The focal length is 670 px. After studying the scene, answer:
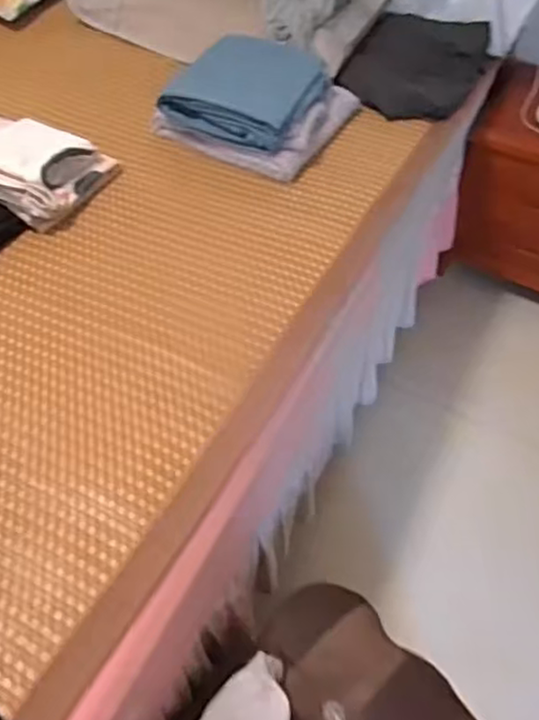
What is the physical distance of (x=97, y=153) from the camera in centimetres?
124.9

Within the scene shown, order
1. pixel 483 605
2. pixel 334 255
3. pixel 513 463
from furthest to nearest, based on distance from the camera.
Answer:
pixel 513 463, pixel 483 605, pixel 334 255

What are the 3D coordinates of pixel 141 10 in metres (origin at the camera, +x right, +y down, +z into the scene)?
(-0.311, -0.849, 1.558)

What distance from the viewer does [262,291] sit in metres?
1.062

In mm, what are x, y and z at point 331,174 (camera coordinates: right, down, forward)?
(117, -349, 1243)

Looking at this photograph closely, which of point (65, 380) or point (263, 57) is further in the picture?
point (263, 57)

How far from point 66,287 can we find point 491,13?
1122 millimetres

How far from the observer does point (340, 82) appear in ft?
4.522

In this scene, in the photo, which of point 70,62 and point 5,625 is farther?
point 70,62

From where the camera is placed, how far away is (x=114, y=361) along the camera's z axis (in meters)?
0.983

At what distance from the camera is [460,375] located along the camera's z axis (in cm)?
176.4

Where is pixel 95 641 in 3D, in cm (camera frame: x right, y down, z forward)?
(-18.9, 30.2, 75.9)

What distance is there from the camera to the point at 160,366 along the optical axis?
0.978 m

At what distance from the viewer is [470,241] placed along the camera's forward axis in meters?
1.707

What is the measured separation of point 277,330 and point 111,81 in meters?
0.825

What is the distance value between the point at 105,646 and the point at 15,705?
3.91 inches

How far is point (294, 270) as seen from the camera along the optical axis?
3.586 ft

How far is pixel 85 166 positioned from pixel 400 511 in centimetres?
100.6

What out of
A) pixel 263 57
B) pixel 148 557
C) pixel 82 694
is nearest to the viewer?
pixel 82 694

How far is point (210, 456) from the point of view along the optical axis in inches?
34.80

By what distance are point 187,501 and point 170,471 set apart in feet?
0.144

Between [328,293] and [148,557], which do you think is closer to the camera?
[148,557]

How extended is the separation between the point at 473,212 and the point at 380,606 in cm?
93.7
